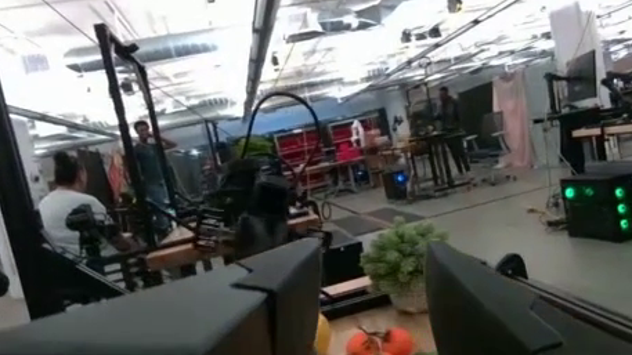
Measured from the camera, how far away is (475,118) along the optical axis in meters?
5.694

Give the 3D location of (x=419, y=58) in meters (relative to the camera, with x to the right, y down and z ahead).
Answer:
(1.362, -1.553, 5.757)

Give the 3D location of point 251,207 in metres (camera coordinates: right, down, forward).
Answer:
(-0.088, 0.042, 0.602)

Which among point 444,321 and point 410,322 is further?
point 410,322

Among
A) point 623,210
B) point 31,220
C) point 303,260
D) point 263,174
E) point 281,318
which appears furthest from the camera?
point 623,210

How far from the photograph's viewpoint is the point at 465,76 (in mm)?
5749

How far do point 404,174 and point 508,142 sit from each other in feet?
4.504

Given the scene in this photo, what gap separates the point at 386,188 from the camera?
575.3cm

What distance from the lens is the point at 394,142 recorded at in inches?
226.86

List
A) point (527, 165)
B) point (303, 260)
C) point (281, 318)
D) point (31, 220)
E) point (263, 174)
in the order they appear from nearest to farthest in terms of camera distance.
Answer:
point (281, 318)
point (303, 260)
point (263, 174)
point (31, 220)
point (527, 165)

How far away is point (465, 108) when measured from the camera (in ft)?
18.767

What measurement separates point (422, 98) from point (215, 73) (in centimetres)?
267.7

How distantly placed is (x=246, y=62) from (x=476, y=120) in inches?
119.48

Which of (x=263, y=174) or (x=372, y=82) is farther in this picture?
(x=372, y=82)

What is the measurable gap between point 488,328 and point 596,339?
0.050 ft

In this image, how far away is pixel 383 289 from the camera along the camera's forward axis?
721 mm

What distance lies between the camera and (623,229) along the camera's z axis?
3.625 meters

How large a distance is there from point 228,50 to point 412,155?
2689mm

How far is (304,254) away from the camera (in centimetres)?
9.2

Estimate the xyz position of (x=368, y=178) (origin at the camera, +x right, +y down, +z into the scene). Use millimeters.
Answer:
(687, 21, 5712)

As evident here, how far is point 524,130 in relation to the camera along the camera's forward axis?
18.043 feet

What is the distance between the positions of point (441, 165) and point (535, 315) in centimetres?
591.5

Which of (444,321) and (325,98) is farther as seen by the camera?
(325,98)
